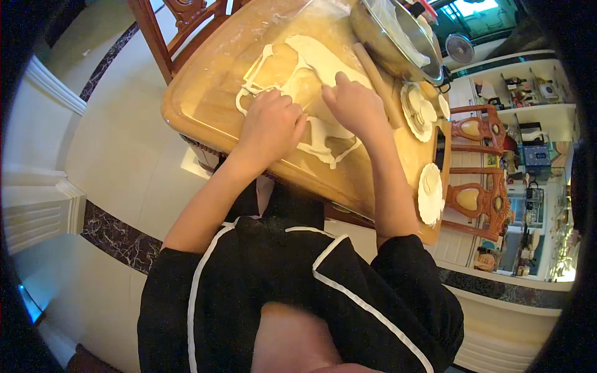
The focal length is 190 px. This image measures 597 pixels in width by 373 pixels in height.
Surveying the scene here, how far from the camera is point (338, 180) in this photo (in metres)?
0.352

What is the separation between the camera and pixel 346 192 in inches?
14.23

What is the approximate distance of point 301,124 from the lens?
276 millimetres

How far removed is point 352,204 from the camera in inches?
14.65

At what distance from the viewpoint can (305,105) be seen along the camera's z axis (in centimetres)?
32.3

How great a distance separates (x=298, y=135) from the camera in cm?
27.1

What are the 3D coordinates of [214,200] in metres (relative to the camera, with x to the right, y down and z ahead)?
(-0.113, 0.020, 0.253)

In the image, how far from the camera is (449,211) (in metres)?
1.219

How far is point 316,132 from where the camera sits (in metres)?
0.328

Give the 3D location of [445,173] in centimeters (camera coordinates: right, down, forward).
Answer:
(55.5, -5.0, 54.3)

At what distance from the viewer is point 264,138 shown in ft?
0.807
